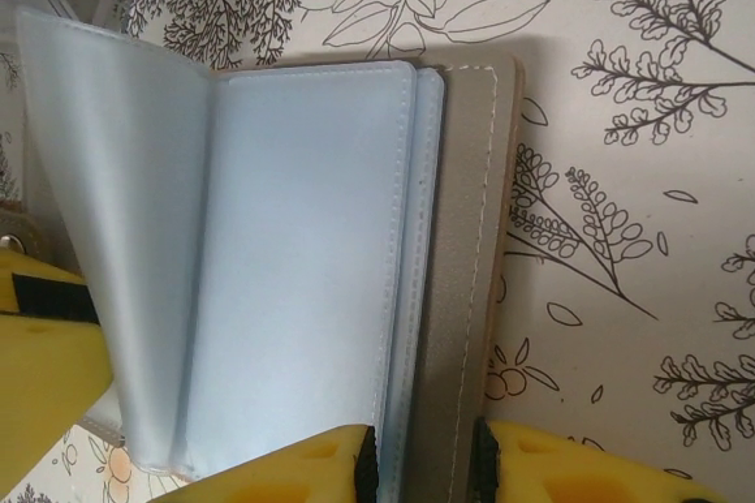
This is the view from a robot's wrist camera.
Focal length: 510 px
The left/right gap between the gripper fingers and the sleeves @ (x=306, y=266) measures 1 in left.
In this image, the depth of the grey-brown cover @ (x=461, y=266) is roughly 4 in.
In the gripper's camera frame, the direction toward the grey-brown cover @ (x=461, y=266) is up.
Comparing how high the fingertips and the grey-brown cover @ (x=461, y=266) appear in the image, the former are lower.
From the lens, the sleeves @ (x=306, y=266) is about 4 in away.
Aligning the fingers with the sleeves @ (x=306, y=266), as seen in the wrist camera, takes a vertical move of 1 in up.
